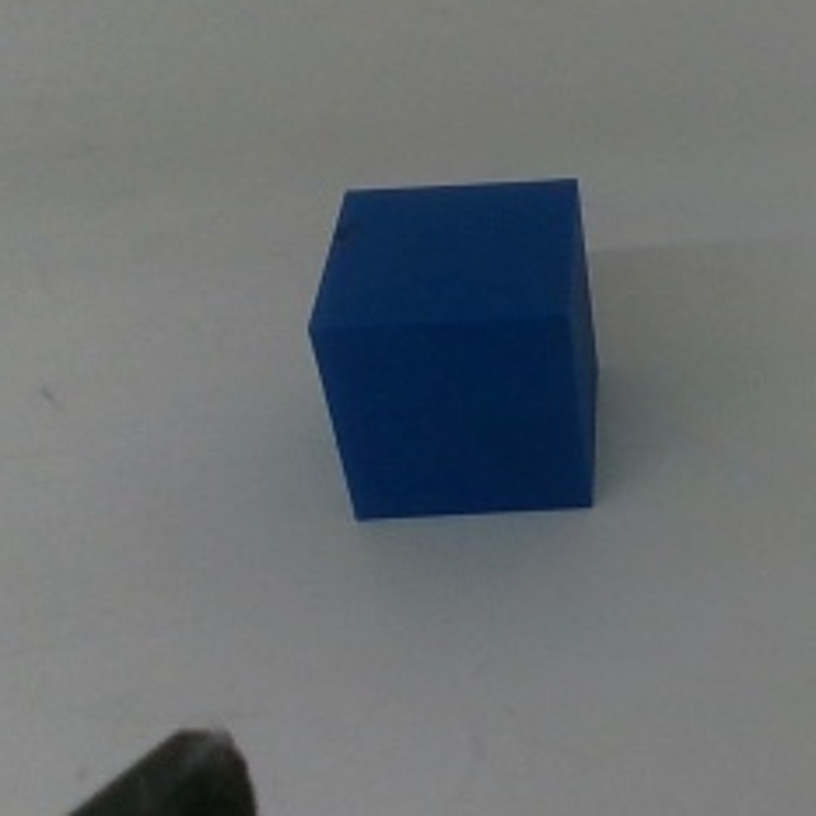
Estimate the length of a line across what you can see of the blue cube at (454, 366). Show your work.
Real size ≈ 6.9 cm
Opposite edges: (445, 186), (462, 511)
Size in the image = √((462 - 445)² + (511 - 186)²) = 325 px
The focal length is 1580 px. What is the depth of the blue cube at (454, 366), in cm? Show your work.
Depth = focal length × real size / size in the image = 1580 × 6.9 / 325 = 33.5 cm
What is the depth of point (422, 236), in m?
0.324
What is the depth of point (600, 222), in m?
0.422
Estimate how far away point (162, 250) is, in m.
0.424
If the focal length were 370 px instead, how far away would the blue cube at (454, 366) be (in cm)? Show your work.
Depth = focal length × real size / size in the image = 370 × 6.9 / 325 = 7.9 cm
